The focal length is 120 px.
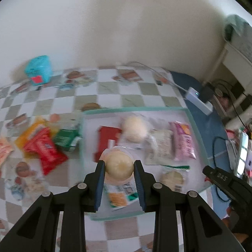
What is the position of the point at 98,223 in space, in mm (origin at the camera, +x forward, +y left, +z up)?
(171, 50, -190)

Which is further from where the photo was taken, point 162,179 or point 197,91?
point 197,91

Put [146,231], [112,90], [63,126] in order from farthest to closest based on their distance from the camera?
[112,90] → [63,126] → [146,231]

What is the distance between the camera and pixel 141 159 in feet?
0.826

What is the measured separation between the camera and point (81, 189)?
0.226 feet

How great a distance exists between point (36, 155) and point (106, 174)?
0.699 ft

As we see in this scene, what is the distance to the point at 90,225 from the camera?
16.5cm

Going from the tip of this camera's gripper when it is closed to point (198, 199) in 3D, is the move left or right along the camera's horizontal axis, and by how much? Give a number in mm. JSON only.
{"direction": "right", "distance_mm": 57}

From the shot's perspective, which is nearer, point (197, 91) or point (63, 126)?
point (63, 126)

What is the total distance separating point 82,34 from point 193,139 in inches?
18.52

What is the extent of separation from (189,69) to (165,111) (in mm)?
347

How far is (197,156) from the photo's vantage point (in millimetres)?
276

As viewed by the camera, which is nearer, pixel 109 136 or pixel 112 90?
pixel 109 136

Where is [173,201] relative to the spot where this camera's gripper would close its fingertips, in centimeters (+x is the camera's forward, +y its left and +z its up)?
(-7.0, -3.9, -0.2)

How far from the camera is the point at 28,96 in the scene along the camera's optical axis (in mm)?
298

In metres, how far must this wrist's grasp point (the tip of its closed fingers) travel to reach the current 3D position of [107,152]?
0.018

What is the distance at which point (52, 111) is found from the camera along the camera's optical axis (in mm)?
282

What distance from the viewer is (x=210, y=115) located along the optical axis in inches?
14.72

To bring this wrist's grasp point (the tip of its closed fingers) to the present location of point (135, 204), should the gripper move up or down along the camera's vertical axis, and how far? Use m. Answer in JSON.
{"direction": "down", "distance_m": 0.113}

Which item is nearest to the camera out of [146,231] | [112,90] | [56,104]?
[146,231]

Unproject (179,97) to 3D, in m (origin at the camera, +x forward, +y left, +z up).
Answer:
(0.383, -0.190, 0.101)

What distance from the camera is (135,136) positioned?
0.237m

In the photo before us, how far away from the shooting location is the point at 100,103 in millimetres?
317

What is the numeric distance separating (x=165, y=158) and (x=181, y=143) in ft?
0.164

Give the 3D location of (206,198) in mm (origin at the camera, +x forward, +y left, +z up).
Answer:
(220, -221, -187)

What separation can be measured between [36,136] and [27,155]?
0.077 meters

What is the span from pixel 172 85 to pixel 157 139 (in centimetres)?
26.5
